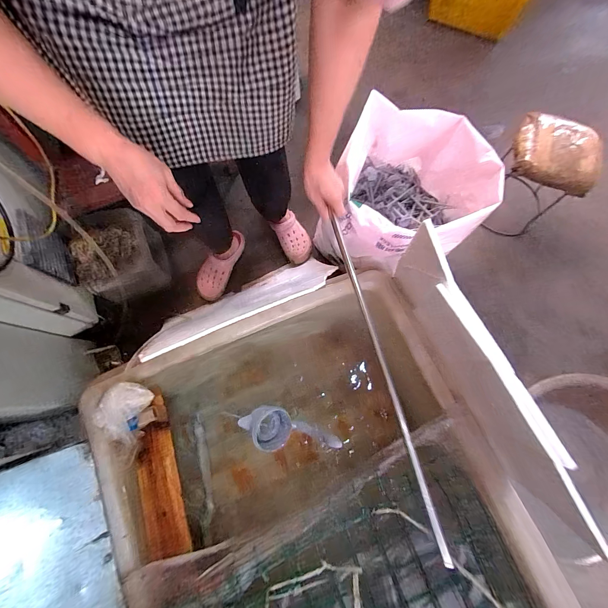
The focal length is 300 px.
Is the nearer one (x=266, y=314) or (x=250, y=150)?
(x=250, y=150)

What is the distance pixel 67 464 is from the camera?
62.5 centimetres

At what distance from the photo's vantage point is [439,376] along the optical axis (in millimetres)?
690

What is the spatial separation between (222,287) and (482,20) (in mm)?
1592

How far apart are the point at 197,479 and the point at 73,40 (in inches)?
35.34

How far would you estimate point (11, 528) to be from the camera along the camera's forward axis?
551 mm

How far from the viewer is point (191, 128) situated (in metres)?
0.546

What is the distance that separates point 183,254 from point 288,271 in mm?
393

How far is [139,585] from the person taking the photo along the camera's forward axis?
23.68 inches

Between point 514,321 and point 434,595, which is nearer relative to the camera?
point 434,595

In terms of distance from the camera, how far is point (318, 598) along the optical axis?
1.990 ft

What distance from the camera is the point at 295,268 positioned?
1016 millimetres

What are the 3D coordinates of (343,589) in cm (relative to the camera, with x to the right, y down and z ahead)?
(8.2, 58.8, 60.8)

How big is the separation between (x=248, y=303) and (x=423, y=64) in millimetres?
1396

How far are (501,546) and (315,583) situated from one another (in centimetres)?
39.3

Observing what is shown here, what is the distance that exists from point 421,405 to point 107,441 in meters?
0.717

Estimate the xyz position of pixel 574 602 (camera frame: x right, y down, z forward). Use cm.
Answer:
(52.8, 58.2, 57.5)

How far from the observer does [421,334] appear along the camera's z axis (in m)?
0.720

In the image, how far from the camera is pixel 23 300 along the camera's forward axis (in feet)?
2.068

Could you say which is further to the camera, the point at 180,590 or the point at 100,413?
the point at 100,413

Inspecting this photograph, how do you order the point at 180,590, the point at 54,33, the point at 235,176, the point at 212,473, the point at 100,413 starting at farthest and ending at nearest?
the point at 235,176
the point at 212,473
the point at 100,413
the point at 180,590
the point at 54,33

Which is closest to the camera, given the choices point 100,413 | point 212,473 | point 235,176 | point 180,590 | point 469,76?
point 180,590

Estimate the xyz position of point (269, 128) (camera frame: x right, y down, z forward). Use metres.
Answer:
(-0.066, -0.337, 0.565)
